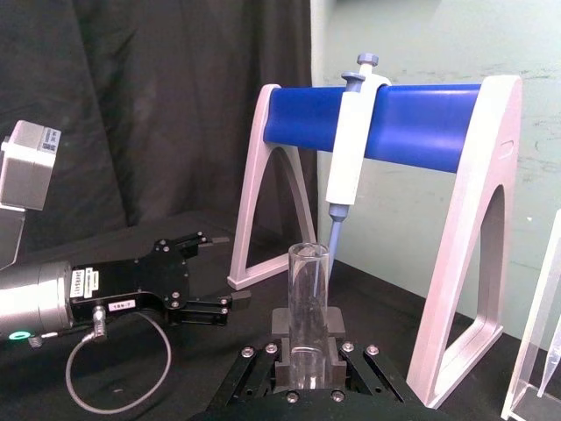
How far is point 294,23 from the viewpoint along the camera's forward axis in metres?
0.769

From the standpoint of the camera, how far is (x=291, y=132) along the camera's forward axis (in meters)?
0.413

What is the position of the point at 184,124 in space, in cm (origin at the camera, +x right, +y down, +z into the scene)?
(-19.8, -18.0, 71.5)

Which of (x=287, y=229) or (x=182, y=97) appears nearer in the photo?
(x=182, y=97)

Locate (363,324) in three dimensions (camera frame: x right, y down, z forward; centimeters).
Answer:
(10.5, 14.3, 43.5)

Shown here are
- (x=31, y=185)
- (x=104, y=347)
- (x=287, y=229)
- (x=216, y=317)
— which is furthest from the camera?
(x=287, y=229)

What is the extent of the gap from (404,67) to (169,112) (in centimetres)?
48.0

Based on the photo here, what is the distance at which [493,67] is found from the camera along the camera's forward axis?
1.889 ft

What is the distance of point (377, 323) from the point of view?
0.437m

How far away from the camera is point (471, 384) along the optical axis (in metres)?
0.334

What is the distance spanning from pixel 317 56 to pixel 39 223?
2.283 ft

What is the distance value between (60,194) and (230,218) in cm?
31.1

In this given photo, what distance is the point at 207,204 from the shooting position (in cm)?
79.5

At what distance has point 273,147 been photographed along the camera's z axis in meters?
0.466

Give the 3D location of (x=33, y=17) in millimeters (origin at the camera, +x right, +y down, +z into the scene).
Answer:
(-371, -291, 516)

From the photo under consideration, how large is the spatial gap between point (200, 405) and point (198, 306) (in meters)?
0.099

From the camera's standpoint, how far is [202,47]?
689 millimetres

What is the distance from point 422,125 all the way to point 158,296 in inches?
10.48

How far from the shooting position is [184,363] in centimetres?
37.1

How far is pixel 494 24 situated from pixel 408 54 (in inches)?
6.02

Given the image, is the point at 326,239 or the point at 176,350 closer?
the point at 176,350

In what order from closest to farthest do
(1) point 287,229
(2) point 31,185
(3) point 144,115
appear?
(2) point 31,185
(3) point 144,115
(1) point 287,229

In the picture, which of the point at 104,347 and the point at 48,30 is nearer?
the point at 104,347
